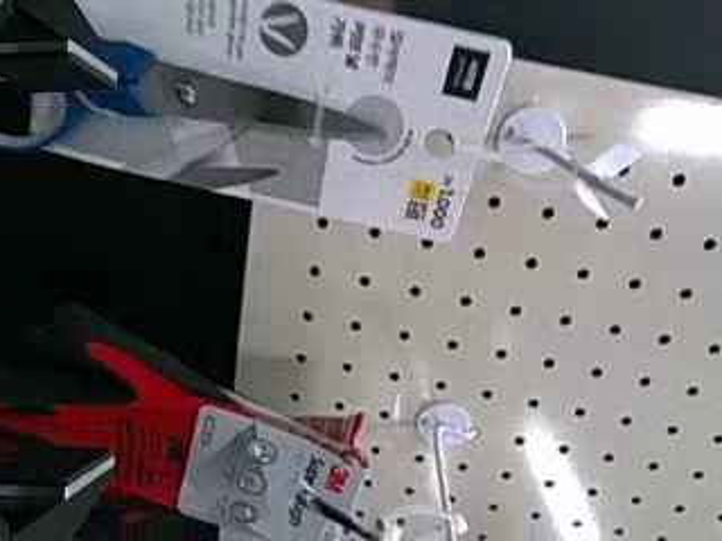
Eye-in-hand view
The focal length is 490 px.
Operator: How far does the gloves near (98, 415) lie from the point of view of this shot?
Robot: 24.4 cm.
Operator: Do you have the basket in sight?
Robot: No.
